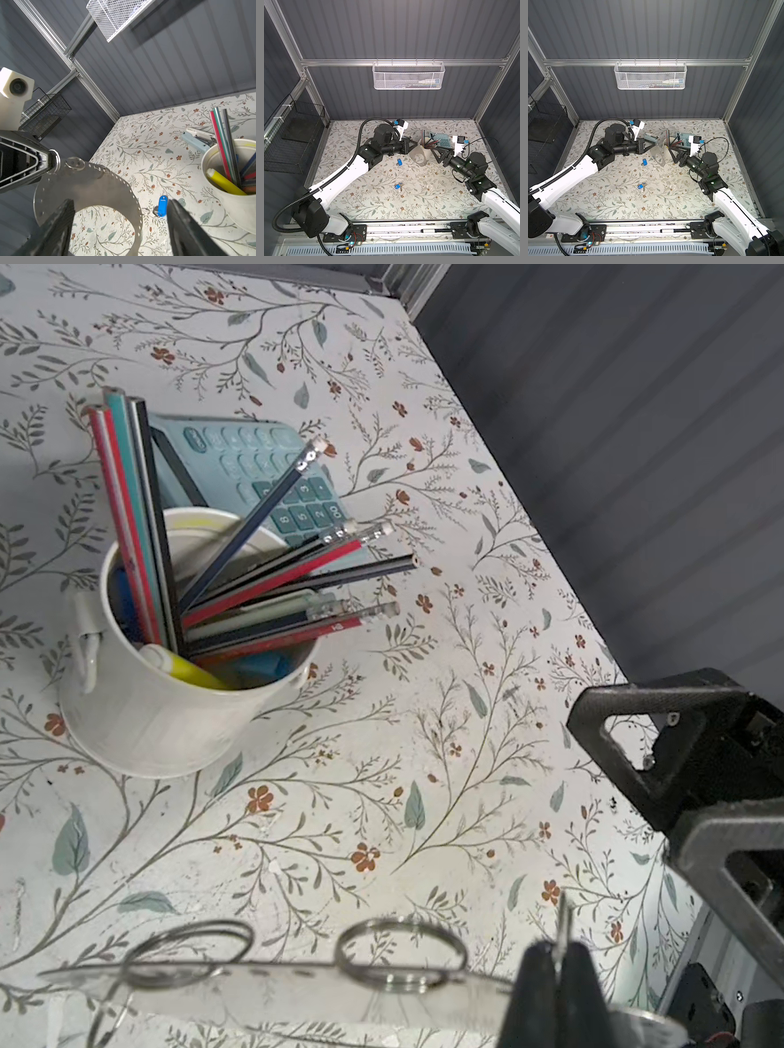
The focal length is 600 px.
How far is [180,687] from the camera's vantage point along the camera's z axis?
0.938ft

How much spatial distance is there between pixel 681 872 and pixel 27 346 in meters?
0.489

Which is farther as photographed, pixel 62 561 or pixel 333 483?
pixel 333 483

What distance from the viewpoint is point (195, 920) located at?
0.359 meters

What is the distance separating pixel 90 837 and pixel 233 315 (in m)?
0.410

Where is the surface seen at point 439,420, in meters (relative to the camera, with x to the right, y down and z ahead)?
(0.056, -0.239, 0.651)

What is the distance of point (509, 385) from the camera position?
27.24 inches

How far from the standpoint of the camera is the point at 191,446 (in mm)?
447

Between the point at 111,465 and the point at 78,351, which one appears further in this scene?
the point at 78,351

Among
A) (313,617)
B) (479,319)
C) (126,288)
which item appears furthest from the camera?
(479,319)

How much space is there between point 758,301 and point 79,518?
0.561m

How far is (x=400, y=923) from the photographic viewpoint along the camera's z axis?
408mm

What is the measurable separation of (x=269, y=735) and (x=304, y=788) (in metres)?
0.039

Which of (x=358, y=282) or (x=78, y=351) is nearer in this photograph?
(x=78, y=351)

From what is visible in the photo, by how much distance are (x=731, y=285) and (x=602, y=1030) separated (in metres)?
0.622

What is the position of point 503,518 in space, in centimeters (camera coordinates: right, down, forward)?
(12.5, -14.1, 64.0)

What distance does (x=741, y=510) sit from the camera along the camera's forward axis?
539 millimetres

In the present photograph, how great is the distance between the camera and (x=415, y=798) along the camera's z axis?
45.0cm

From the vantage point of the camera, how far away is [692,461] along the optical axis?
0.561 metres

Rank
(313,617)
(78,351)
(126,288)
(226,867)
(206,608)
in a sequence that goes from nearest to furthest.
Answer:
(313,617), (206,608), (226,867), (78,351), (126,288)

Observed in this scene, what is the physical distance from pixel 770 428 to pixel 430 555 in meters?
0.346

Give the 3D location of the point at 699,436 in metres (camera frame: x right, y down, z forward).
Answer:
(0.312, -0.211, 0.548)

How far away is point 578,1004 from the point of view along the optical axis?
76 mm
